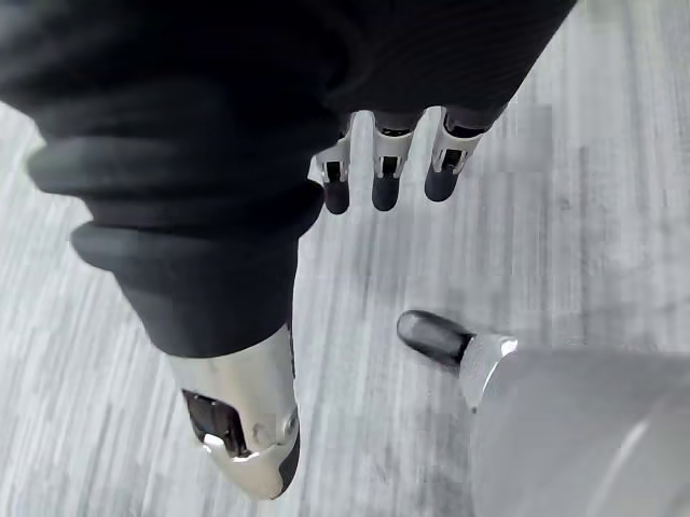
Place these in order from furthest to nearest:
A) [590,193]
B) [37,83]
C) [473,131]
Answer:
[590,193], [473,131], [37,83]

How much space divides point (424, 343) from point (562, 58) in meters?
0.594

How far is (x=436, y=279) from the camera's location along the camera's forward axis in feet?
1.909

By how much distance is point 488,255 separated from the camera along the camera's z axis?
56.3 cm

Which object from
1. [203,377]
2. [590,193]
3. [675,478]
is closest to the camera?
[203,377]

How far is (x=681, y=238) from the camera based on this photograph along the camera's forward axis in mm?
471

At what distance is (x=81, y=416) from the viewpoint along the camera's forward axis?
2.632 ft

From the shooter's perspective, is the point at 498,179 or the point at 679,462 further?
the point at 498,179

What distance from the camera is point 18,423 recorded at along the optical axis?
33.38 inches

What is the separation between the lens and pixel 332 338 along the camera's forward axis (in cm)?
63.0

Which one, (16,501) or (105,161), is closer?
(105,161)

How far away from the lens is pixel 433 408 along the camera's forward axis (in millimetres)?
531

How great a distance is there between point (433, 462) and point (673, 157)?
1.992ft

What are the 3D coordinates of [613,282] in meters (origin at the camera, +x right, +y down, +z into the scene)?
(0.421, 0.017, 0.492)

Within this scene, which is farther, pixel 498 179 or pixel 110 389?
pixel 110 389

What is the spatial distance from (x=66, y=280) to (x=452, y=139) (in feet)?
3.722

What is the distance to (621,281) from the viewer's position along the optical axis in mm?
489

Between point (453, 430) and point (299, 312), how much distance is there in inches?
13.82

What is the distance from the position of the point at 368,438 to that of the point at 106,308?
2.538ft

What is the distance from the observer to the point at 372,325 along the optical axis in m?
0.603

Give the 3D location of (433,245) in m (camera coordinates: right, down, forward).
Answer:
(0.180, -0.049, 0.600)

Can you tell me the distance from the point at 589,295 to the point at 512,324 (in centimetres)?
11.8

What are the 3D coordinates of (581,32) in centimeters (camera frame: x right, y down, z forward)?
(46.3, -45.1, 60.3)
